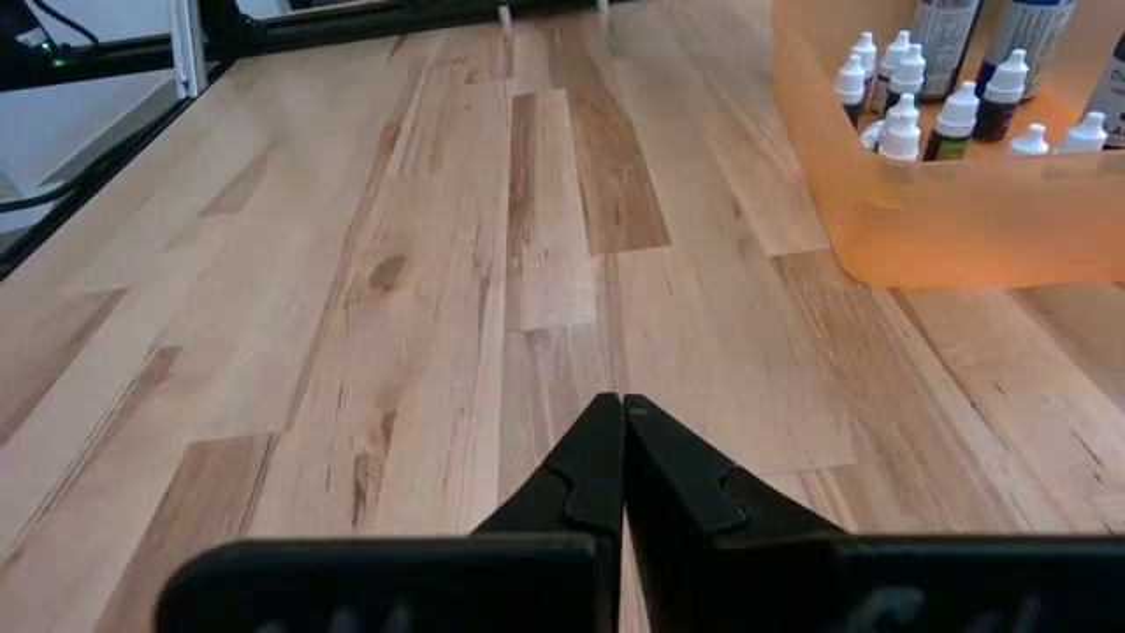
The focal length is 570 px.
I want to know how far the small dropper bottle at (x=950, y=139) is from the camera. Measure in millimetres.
300 mm
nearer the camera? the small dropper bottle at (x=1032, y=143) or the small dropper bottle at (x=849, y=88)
the small dropper bottle at (x=1032, y=143)
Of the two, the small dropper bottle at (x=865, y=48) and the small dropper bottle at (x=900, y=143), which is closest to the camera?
the small dropper bottle at (x=900, y=143)
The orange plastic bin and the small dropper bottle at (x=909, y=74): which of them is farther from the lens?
the small dropper bottle
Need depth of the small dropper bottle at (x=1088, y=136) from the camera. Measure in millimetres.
255 mm
